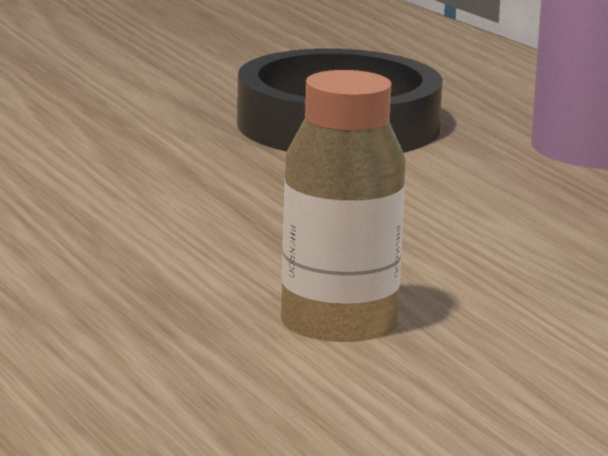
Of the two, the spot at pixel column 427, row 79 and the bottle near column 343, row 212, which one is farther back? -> the spot at pixel column 427, row 79
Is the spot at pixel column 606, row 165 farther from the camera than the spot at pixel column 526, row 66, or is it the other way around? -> the spot at pixel column 526, row 66
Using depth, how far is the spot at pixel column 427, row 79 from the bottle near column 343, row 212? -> about 0.261 meters
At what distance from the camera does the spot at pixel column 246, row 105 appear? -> about 1.033 meters
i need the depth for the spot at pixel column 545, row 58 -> about 1.014 meters
